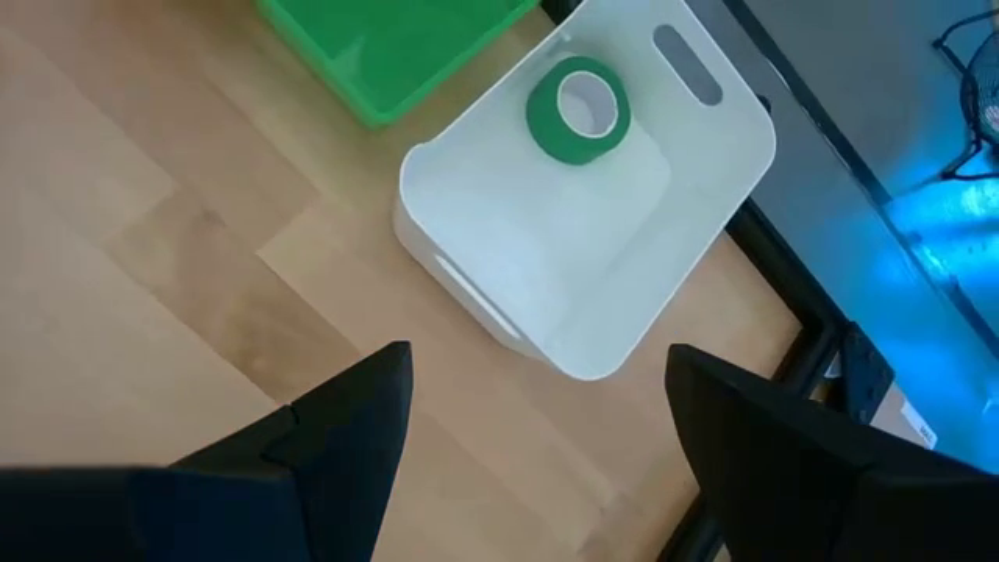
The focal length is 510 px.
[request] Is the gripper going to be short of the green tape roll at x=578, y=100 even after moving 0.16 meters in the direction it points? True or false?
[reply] True
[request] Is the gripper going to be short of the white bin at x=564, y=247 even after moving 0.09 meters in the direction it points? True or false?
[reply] True
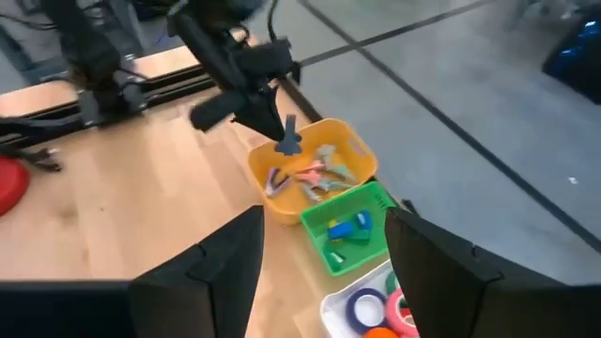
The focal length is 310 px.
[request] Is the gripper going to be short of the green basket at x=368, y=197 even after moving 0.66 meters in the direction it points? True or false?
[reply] False
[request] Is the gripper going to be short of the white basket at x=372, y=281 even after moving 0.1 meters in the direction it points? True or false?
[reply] True
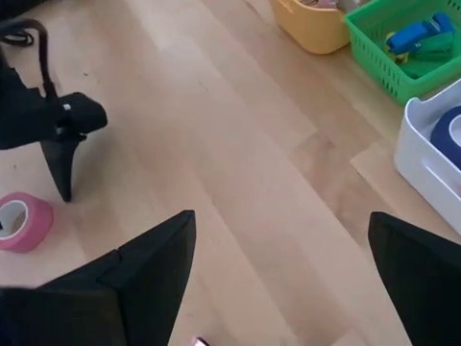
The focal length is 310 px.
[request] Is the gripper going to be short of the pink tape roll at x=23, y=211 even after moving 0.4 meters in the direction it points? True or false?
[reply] False
